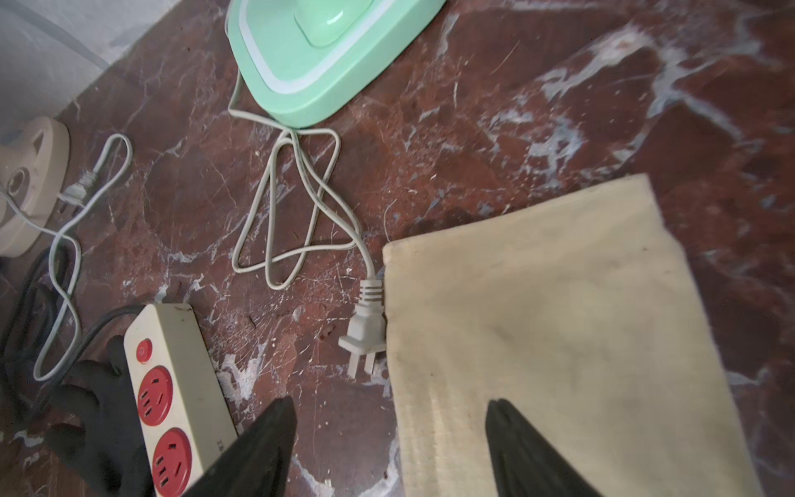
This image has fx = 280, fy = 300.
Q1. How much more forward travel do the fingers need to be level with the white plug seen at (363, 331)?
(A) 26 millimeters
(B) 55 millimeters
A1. B

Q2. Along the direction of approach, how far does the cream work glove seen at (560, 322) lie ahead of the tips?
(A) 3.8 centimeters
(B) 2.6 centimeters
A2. A

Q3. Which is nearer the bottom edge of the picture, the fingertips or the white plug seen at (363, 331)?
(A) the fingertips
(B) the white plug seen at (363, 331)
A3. A

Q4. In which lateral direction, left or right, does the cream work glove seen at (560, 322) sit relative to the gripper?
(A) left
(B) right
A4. B

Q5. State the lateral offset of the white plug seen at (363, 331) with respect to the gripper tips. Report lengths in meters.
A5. 0.014 meters to the left

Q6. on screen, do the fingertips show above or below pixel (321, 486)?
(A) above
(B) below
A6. A

